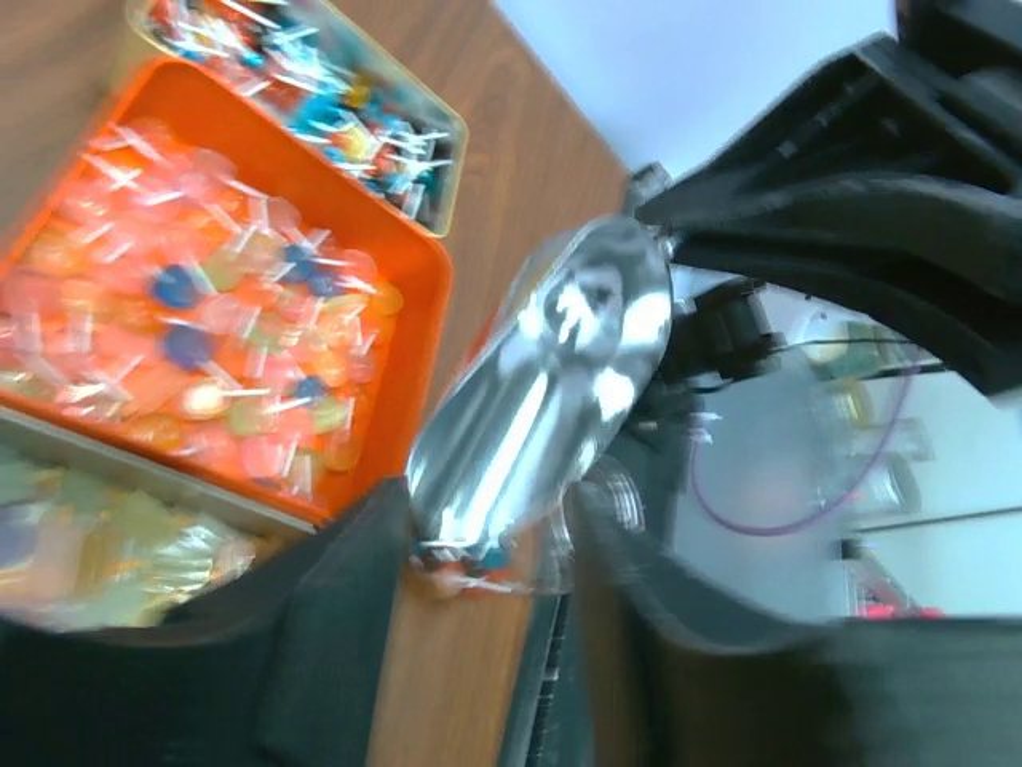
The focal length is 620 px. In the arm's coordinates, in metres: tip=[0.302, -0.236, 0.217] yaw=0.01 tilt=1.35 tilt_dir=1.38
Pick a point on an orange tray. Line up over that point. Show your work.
Orange tray: pixel (171, 91)
Where the gripper would land: (199, 576)
Gap right in the picture ~ -0.071 m
Gap up in the picture ~ 0.221 m
Picture right, in the arm's axes = (cos(yaw), sin(yaw)) = (cos(0.01), sin(0.01)) = (1.000, 0.010)
Picture up, in the arm's axes = (-sin(yaw), cos(yaw)) = (-0.010, 1.000)
Move = gap right * picture right + gap up * picture up = -0.071 * (1.000, 0.010) + 0.221 * (-0.010, 1.000) = (-0.073, 0.220) m
Target = tip + move = (0.302, -0.236) + (-0.073, 0.220) = (0.229, -0.016) m
Distance to move = sqrt((-0.073)**2 + 0.220**2) = 0.232 m
Lined up already (within 0.02 m)? 0.232 >= 0.02, so no
